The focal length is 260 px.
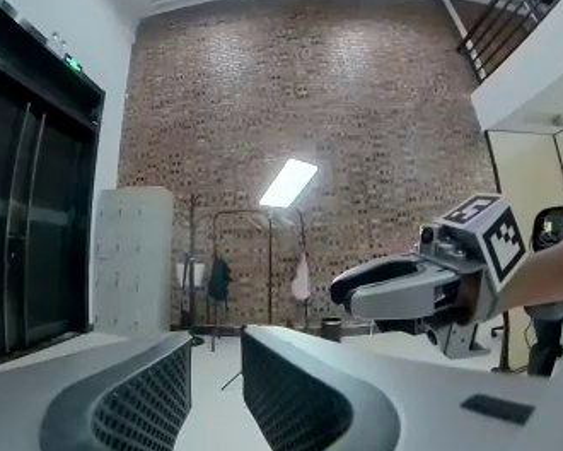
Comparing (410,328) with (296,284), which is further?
(296,284)

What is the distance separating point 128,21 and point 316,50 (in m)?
3.215

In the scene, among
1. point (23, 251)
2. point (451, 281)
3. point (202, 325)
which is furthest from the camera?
point (202, 325)

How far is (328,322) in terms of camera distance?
9.248 ft

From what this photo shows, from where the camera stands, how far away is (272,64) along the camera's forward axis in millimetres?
3353

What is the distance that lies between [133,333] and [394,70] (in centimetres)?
492.5

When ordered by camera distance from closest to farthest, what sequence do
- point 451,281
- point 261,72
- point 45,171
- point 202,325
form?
point 451,281, point 45,171, point 202,325, point 261,72

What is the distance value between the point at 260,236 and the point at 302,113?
1.708 meters

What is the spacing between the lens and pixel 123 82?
317.5cm

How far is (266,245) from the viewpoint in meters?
3.112

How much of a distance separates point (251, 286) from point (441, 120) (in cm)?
338.5

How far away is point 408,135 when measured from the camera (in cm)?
328.5

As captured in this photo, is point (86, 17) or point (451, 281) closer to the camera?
point (451, 281)

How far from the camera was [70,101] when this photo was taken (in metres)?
2.182

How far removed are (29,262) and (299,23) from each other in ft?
16.044

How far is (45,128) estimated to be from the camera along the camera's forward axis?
1.891 metres

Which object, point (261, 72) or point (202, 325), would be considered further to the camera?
point (261, 72)

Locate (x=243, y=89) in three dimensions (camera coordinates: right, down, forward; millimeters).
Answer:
(-474, -1901, 3296)

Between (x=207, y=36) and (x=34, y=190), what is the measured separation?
11.279ft

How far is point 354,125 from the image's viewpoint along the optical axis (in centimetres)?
328.1

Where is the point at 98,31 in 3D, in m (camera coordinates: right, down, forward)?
(-2.384, -2.698, 2.363)

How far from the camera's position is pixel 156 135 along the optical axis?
3198mm

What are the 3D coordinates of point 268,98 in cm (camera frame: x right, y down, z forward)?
(-12.1, -173.1, 329.3)
